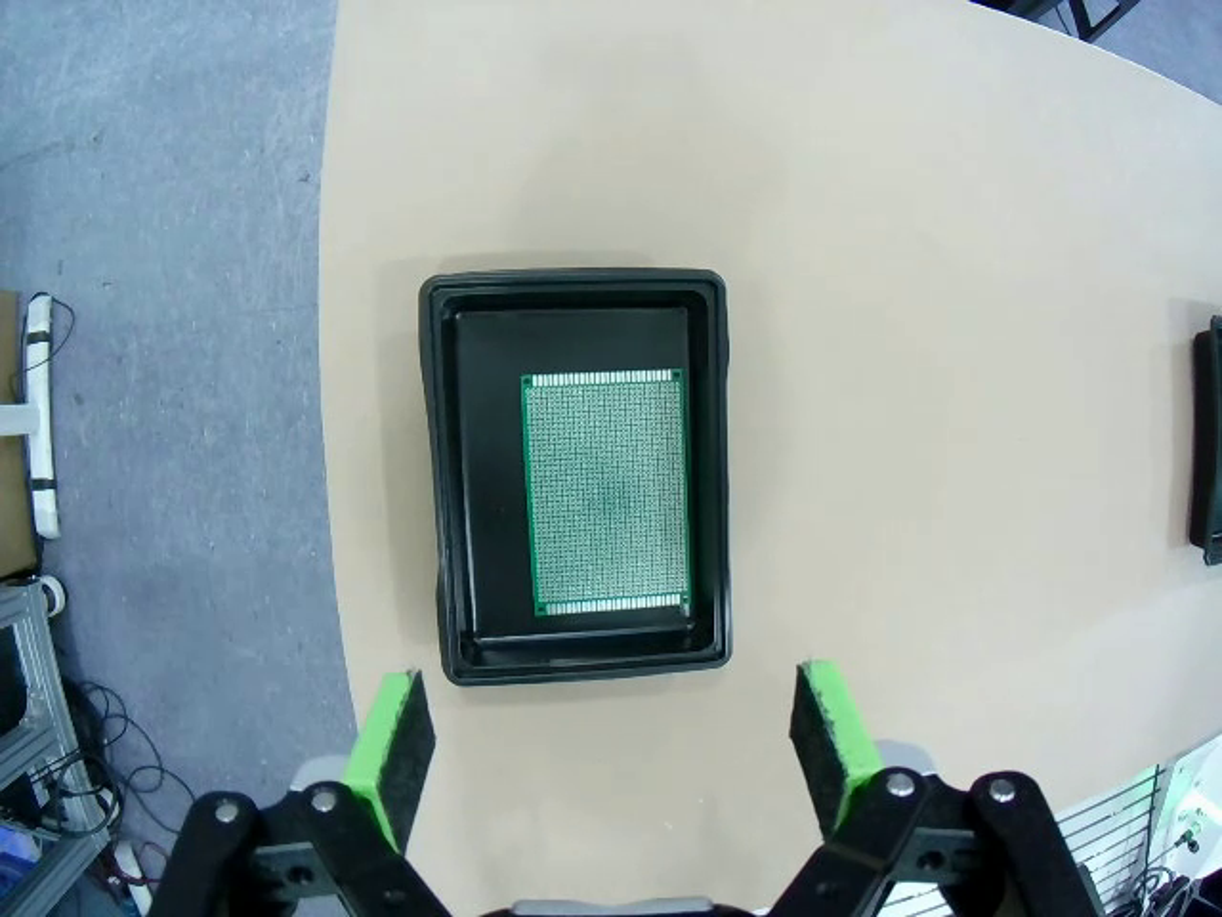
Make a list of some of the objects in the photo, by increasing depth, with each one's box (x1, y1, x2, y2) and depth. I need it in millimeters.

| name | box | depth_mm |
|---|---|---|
| black plastic object | [420, 269, 731, 686] | 323 |
| green perforated circuit board | [521, 369, 691, 615] | 336 |

